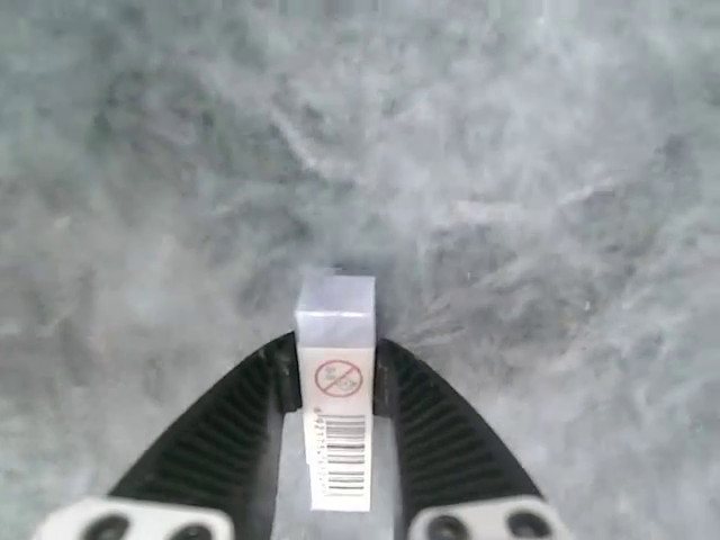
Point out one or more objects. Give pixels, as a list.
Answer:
- small white sleeved eraser (335,316)

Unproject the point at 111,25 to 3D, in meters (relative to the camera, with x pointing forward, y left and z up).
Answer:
(0.103, 0.052, 0.050)

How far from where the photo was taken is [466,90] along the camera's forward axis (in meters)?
0.105

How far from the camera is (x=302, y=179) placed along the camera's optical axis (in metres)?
0.115

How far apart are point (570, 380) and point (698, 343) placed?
33mm

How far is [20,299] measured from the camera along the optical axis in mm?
132

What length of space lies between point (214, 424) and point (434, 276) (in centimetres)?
6.0

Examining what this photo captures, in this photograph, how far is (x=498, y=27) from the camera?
10.0 centimetres

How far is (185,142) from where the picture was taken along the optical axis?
114mm

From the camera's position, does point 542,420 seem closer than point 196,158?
No

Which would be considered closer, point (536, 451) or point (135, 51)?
point (135, 51)

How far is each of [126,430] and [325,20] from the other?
0.123 m

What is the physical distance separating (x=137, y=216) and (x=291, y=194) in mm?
38

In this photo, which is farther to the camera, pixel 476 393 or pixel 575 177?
pixel 476 393

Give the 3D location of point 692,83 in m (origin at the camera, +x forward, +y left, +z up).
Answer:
(0.103, -0.065, 0.038)

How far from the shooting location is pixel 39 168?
0.117 m

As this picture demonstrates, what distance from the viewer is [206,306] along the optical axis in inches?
5.21

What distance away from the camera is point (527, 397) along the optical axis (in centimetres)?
14.0
